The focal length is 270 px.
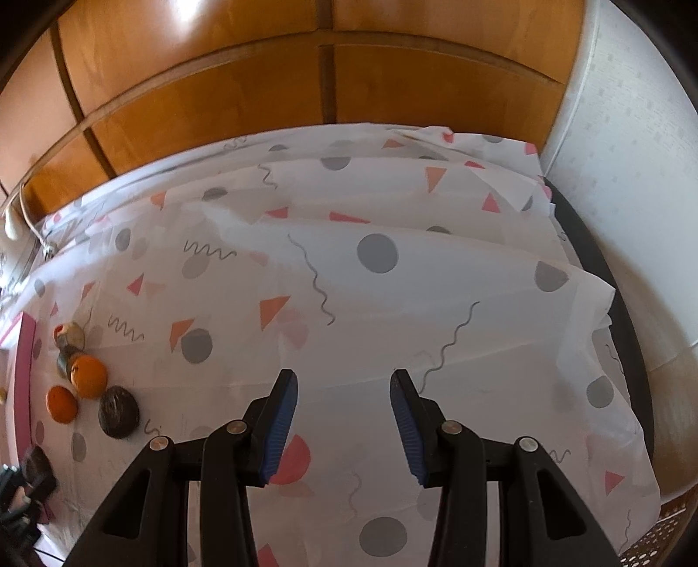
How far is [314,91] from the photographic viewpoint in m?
0.27

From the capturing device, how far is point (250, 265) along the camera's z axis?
22.8cm

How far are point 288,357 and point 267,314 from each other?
0.04 m

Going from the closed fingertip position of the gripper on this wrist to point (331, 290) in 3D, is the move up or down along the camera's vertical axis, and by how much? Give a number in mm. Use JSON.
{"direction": "up", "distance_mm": 47}

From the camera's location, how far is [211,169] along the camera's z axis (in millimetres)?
290

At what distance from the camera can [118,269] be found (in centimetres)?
23.4

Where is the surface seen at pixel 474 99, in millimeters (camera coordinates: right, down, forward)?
(190, -297, 270)

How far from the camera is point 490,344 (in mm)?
182

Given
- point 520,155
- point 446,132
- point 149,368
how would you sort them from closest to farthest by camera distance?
point 149,368
point 520,155
point 446,132

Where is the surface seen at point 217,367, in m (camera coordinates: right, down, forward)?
(-0.095, 0.047, 0.184)

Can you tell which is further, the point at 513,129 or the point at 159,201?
the point at 513,129

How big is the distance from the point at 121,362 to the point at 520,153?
478mm

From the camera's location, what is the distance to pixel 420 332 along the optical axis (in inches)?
7.52

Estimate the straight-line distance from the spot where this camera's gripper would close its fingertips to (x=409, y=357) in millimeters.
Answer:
71

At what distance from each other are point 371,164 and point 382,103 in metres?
0.14

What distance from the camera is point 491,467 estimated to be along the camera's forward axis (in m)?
0.06

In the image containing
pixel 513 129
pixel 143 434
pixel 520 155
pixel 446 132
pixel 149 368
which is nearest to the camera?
pixel 143 434

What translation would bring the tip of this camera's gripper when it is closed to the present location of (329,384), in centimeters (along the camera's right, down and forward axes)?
(-1.1, 1.8, 4.8)

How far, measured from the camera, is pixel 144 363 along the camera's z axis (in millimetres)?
183

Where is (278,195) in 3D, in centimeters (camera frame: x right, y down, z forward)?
(-6.6, -11.0, 25.1)

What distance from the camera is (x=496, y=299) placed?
0.18 meters

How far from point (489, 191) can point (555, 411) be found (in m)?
0.23

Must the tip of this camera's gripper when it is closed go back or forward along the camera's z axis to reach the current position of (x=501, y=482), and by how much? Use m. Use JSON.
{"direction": "back", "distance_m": 0.070}

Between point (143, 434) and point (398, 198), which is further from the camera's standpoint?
point (398, 198)

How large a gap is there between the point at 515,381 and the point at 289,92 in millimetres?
401

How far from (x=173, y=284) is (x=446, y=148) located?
347mm
